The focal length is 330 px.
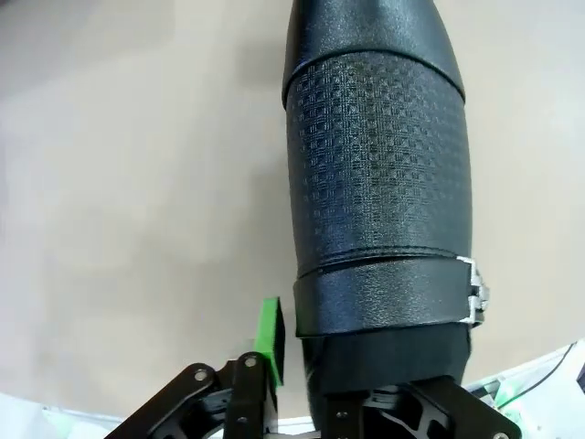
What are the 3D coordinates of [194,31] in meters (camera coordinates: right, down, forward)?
(-0.049, -0.094, 0.138)

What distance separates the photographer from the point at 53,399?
0.770ft

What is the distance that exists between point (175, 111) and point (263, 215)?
71mm

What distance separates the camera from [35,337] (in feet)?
0.670

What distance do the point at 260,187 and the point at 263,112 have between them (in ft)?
0.125

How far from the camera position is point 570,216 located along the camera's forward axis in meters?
0.184

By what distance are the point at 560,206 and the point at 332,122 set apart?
192 millimetres

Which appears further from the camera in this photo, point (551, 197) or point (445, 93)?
point (551, 197)

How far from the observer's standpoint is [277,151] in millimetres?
162

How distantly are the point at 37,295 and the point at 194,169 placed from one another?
16.3 cm

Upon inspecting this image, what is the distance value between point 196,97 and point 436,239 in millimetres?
126

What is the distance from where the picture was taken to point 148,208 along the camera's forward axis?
170 millimetres

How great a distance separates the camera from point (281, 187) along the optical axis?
0.556ft

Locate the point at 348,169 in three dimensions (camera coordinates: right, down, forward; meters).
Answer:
(0.017, -0.017, 0.102)

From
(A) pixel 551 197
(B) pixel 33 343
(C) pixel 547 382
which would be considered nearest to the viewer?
(A) pixel 551 197

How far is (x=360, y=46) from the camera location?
4.09 inches

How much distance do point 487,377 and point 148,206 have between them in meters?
0.299

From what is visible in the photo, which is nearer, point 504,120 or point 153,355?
point 504,120

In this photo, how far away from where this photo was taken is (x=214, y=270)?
0.185m

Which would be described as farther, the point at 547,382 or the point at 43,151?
the point at 547,382

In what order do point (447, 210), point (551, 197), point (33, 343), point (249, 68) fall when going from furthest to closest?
point (33, 343) > point (551, 197) > point (249, 68) > point (447, 210)

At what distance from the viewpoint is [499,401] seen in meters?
0.438

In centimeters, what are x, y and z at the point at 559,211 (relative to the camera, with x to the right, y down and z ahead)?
(18.9, -1.0, 18.2)
